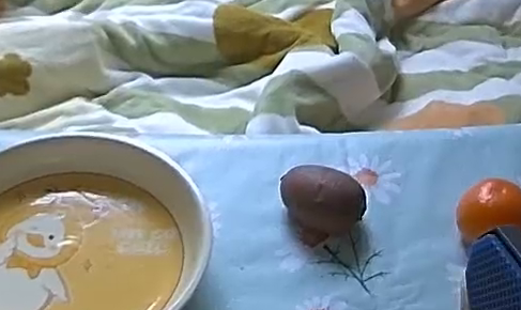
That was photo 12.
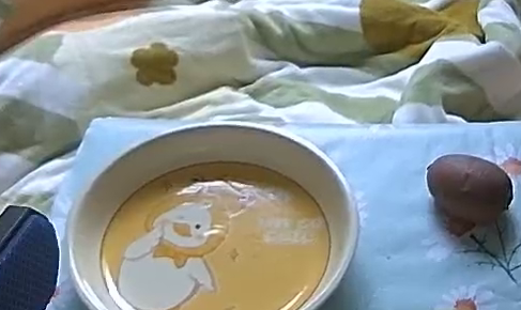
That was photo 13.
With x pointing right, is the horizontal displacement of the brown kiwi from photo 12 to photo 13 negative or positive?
Positive
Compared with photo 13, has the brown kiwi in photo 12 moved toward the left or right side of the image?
Left
